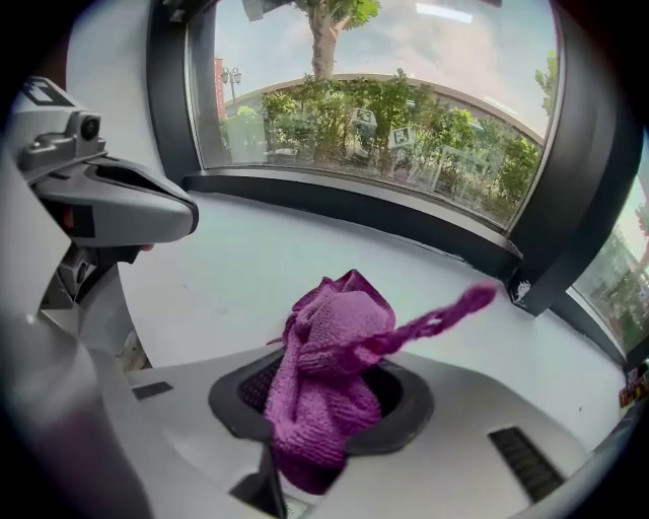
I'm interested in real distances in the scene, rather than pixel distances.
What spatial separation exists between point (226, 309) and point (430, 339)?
0.21 meters

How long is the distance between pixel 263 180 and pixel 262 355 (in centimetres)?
31.0

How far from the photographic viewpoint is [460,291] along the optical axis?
15.8cm

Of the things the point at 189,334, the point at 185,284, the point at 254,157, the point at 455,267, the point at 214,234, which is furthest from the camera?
the point at 254,157

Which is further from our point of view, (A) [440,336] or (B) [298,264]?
(B) [298,264]

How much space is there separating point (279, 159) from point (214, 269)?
12.05 inches

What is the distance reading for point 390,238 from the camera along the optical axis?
0.23 metres

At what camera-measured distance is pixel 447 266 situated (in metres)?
0.19

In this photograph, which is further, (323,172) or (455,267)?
(323,172)

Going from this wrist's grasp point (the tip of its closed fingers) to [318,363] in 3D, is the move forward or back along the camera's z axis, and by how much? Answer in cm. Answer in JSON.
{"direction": "back", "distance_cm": 4.1}

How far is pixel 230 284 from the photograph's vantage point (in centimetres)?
16.3

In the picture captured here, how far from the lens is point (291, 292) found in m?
0.16

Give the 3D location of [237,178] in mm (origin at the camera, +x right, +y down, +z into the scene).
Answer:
(-202, -196, 298)

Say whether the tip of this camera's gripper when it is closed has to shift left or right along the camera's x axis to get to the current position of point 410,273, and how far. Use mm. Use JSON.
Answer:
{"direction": "right", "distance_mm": 114}

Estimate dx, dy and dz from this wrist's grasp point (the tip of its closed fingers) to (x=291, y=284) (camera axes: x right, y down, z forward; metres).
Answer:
(-0.030, -0.030, 0.060)

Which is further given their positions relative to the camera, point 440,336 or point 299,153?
point 299,153

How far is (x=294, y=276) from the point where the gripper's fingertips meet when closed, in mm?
83

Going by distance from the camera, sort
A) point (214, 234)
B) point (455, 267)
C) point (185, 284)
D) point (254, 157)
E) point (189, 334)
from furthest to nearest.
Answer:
1. point (254, 157)
2. point (214, 234)
3. point (455, 267)
4. point (185, 284)
5. point (189, 334)

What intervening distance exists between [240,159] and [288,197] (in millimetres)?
276

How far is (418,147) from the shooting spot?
0.20m

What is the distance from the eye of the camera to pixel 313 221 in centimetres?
25.3

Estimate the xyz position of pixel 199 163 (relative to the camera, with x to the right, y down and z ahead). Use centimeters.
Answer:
(-44.8, -35.6, 39.5)

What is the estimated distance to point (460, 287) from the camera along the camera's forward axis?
163 millimetres

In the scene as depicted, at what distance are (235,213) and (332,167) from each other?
0.721ft

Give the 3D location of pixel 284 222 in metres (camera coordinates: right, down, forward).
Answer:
(-0.069, -0.070, 0.250)

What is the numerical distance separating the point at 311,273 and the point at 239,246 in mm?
120

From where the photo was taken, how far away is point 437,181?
218mm
